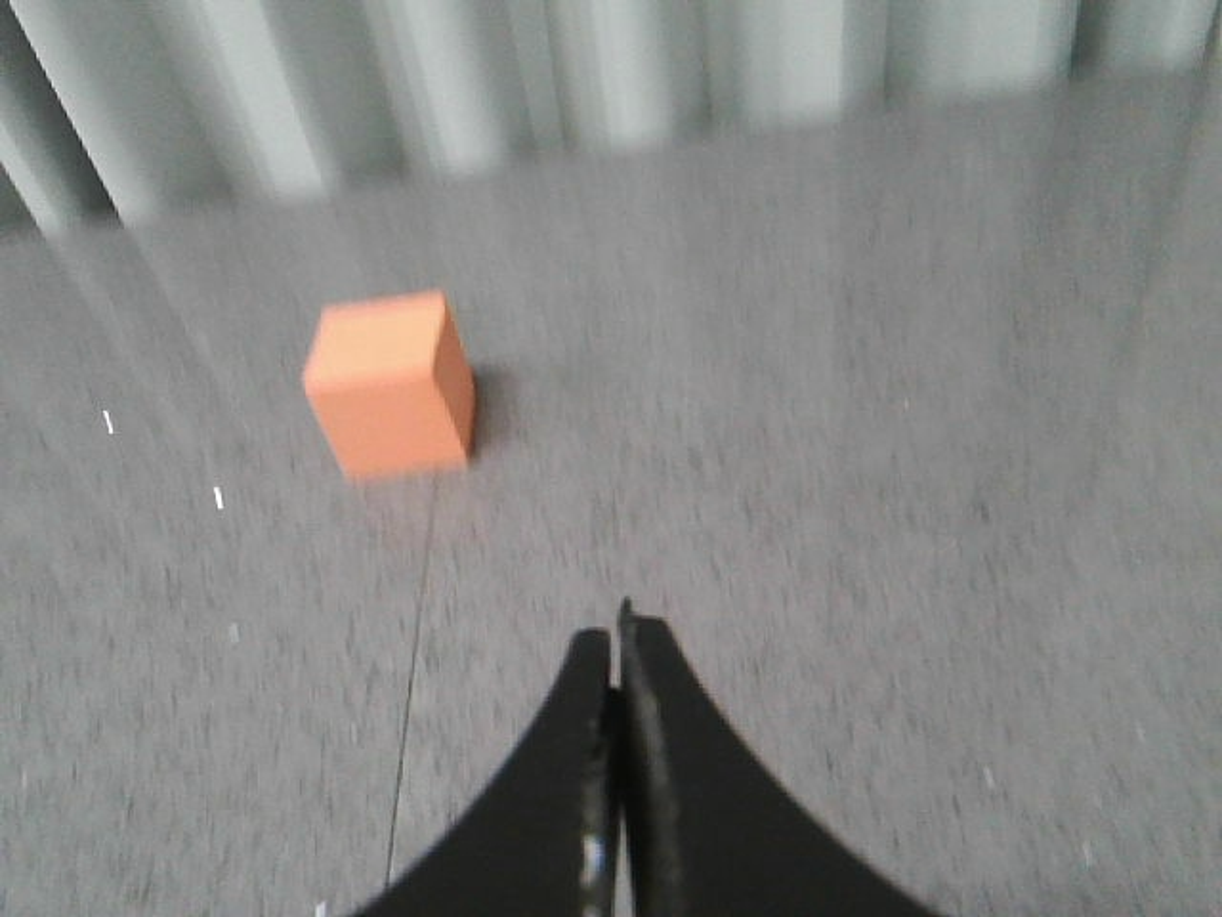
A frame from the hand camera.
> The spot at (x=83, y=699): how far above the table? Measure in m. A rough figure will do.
roughly 0.00 m
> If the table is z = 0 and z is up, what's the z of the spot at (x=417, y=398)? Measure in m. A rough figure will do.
roughly 0.04 m
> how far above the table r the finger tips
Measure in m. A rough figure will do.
roughly 0.20 m
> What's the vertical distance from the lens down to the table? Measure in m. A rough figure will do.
roughly 0.30 m
